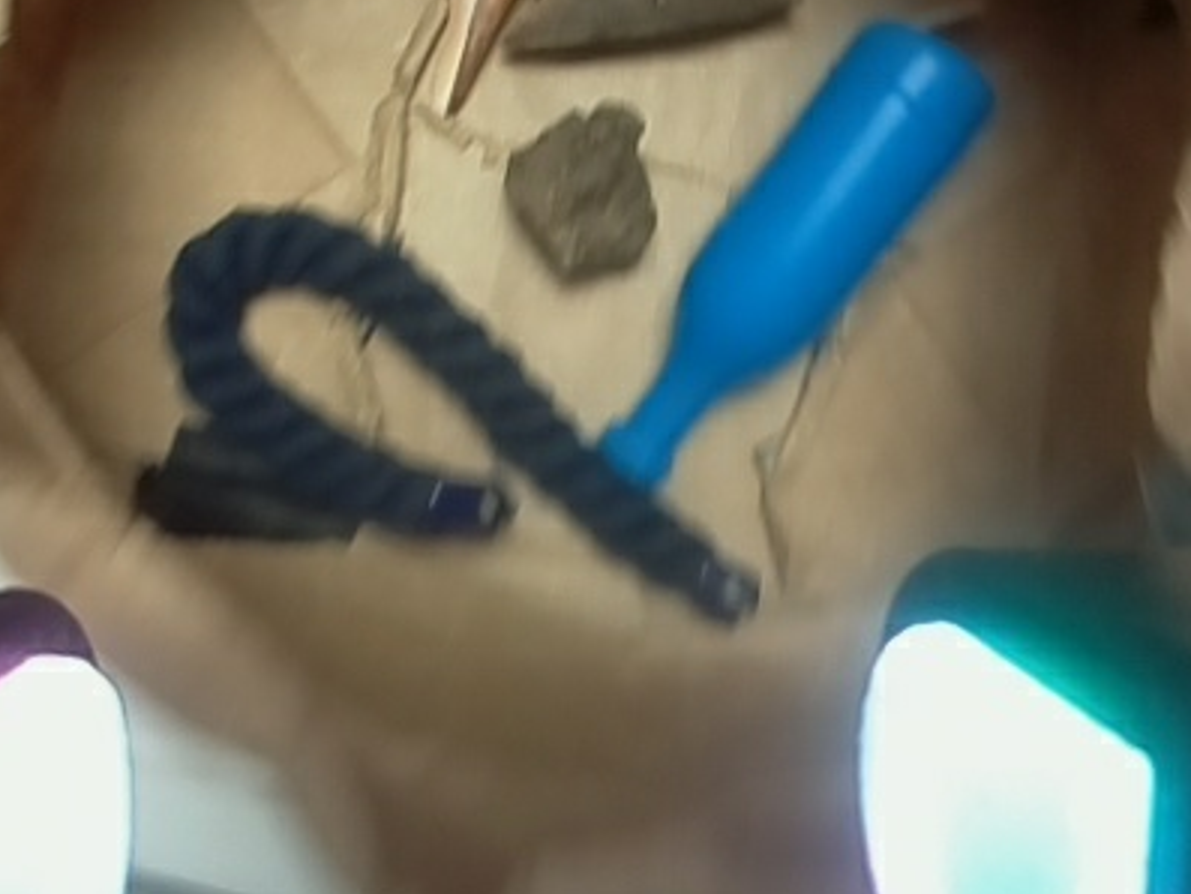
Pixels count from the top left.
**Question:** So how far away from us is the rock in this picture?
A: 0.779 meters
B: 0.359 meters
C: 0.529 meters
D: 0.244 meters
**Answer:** D

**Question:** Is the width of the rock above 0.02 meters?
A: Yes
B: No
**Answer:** A

